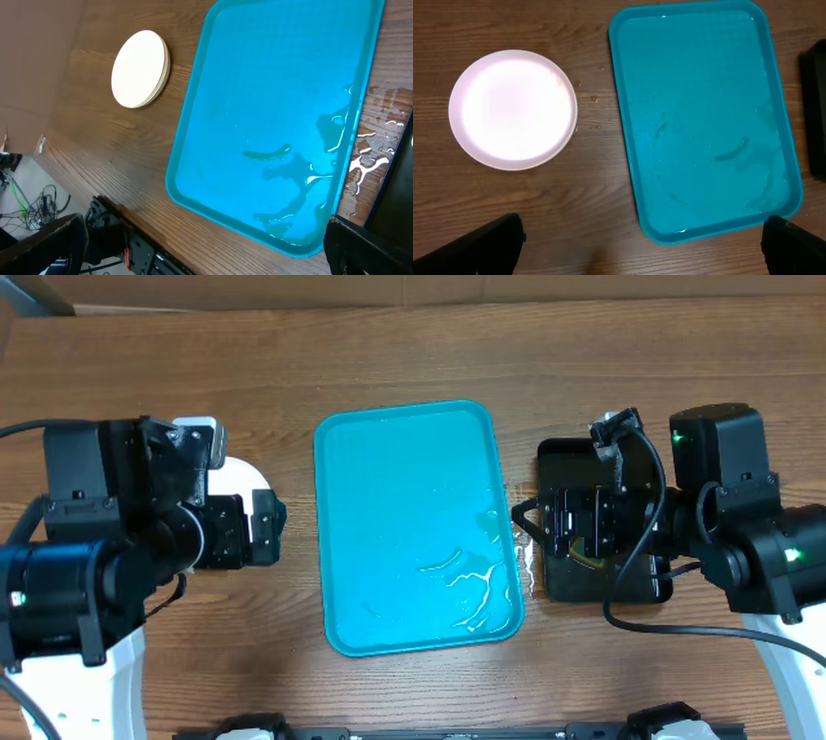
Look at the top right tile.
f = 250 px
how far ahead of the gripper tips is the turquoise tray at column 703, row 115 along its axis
Along where the gripper points, the separation between its tips and the turquoise tray at column 703, row 115 is 351 millimeters.
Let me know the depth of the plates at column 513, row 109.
In this image, the depth of the plates at column 513, row 109 is roughly 394 millimeters.
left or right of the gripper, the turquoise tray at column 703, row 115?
Relative to the end effector, the turquoise tray at column 703, row 115 falls on the right.
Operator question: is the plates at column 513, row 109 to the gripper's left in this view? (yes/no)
Yes.
